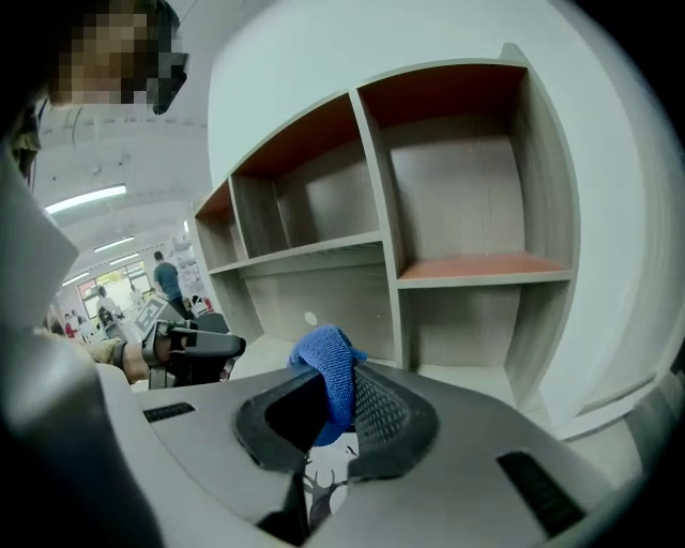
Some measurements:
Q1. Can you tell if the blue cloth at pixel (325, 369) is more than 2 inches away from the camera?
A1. Yes.

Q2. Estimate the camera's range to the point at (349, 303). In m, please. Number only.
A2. 0.421

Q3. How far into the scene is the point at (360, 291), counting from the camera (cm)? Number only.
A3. 39.4

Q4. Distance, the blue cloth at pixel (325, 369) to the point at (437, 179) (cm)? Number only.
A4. 34.4

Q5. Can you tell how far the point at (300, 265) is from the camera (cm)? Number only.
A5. 43.3

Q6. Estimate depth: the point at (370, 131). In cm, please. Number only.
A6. 17.0

